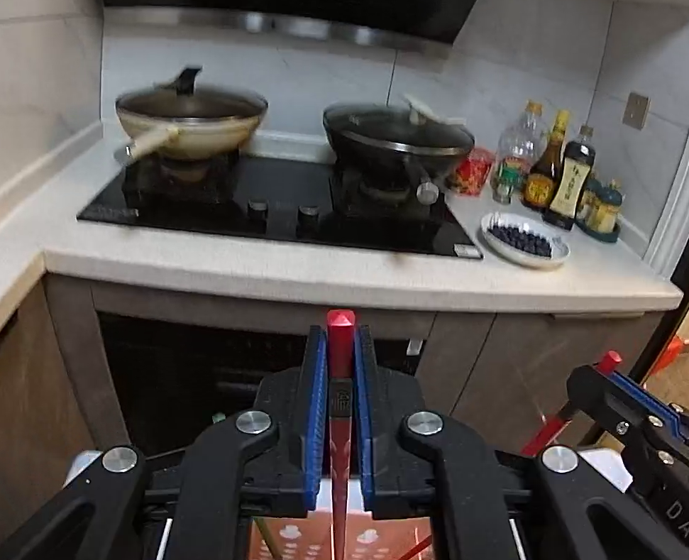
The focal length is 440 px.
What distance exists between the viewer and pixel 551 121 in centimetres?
114.6

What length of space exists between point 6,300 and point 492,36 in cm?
124.1

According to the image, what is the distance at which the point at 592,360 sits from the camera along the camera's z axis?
2.918 feet

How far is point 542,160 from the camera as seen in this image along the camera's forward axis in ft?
3.379

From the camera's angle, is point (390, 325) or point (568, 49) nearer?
point (390, 325)

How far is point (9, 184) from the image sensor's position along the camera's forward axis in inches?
24.60

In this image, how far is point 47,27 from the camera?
61.5 cm

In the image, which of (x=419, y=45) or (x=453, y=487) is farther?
(x=419, y=45)

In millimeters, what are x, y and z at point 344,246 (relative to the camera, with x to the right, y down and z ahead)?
(0, -58, 758)

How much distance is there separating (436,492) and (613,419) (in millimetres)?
115

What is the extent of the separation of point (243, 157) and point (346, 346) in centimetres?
100.7

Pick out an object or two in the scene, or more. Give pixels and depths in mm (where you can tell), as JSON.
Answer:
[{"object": "red chopstick", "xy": [339, 473]}, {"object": "white counter", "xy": [339, 267], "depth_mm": 703}]

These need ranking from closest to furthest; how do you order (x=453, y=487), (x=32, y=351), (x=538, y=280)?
(x=453, y=487) → (x=32, y=351) → (x=538, y=280)

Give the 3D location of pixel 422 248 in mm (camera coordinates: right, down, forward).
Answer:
(144, -58, 795)

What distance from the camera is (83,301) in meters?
0.656

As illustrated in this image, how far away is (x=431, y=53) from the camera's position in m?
1.008

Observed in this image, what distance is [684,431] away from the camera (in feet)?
0.441

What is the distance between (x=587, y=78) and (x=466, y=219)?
0.676 metres
